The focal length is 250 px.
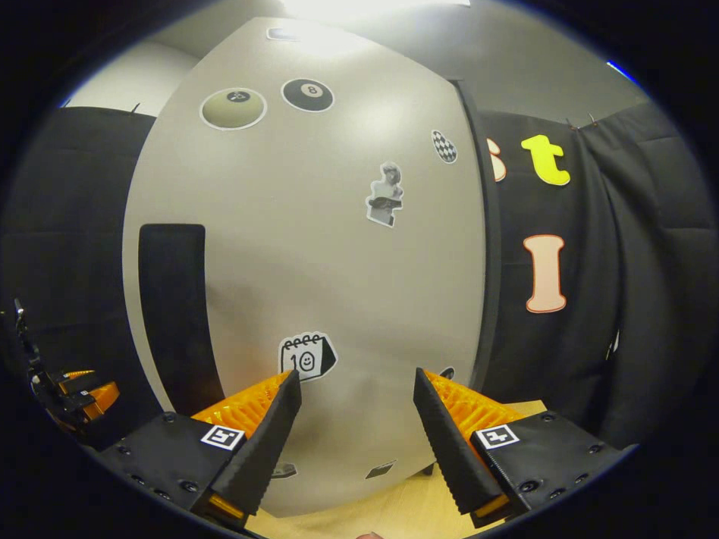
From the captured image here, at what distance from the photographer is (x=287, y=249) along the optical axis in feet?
0.444

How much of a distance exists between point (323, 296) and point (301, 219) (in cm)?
5.5

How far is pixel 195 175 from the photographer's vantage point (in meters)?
0.099

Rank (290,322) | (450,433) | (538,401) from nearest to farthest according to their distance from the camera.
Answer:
(450,433) → (290,322) → (538,401)

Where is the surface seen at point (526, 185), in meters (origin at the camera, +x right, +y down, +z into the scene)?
(0.607, -0.351, 0.682)

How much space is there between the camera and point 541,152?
0.665 metres

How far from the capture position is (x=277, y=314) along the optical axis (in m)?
0.133

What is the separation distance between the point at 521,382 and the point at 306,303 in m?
0.923

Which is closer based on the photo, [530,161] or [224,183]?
[224,183]

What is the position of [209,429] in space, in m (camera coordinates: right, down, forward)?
(-0.056, 0.067, 0.058)

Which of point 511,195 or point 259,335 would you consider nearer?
point 259,335

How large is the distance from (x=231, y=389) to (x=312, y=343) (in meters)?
0.062

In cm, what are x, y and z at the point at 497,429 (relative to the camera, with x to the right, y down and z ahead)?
(5.2, 6.7, 6.1)

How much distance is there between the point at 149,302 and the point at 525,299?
87.3 centimetres

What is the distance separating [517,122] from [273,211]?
115.3 centimetres

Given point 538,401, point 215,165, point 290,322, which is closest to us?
point 215,165

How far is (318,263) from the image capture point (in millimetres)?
148

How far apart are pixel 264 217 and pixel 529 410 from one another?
0.986 m

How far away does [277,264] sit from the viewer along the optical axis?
13.2 centimetres

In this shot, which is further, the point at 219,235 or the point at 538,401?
the point at 538,401

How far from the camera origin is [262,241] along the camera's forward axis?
126 mm

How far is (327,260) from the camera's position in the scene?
0.497 feet

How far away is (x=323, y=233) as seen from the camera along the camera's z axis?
5.86 inches
